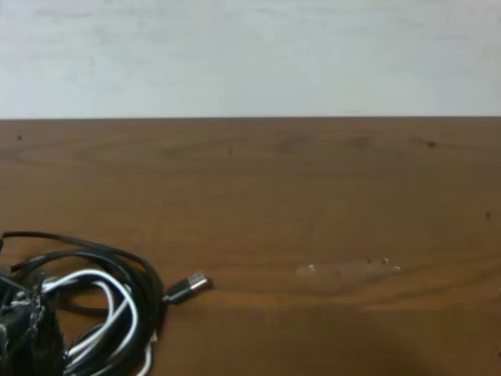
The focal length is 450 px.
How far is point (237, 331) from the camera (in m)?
0.307
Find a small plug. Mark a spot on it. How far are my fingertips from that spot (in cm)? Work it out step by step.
Where the fingertips would meet: pixel (275, 345), depth ≈ 9.5 cm
Small plug: pixel (193, 285), depth ≈ 32.9 cm
Ahead = object depth − fingertip depth = 32.9 − 9.5 = 23.4 cm
Right of the fingertips ≈ -6.1 cm
Down from the fingertips ≈ 4.2 cm
Straight-line distance = √(ahead² + right² + down²) = √(23.4² + (-6.1)² + 4.2²) = 24.5 cm
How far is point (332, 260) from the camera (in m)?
0.365
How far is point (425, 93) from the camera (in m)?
0.591
